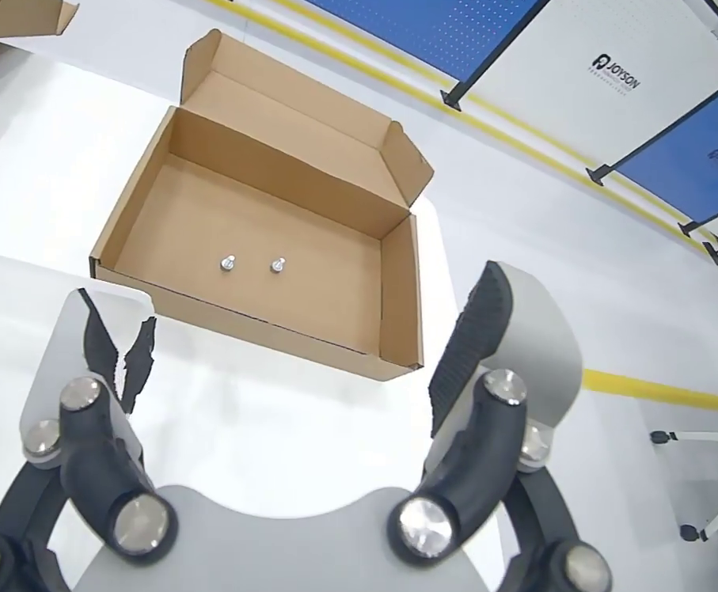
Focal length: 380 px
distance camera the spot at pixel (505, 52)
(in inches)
67.4 inches
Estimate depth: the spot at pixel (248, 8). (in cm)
138.3 centimetres
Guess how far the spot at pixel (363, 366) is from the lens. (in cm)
40.0 centimetres
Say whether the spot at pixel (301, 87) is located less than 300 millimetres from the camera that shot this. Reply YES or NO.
NO
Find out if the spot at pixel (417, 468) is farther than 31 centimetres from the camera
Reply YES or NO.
YES
